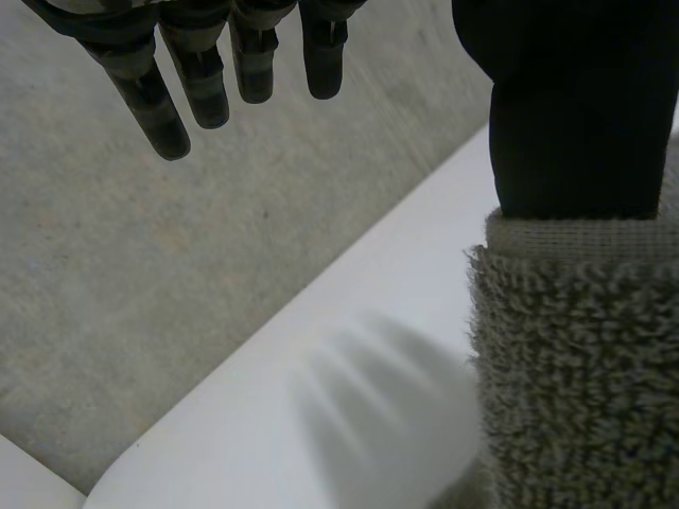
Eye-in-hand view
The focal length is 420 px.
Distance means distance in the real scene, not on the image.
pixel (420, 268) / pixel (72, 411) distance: 0.410m.
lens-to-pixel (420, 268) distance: 0.355m.
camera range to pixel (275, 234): 0.508m.
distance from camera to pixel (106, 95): 0.434m.
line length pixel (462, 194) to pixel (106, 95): 0.386m.
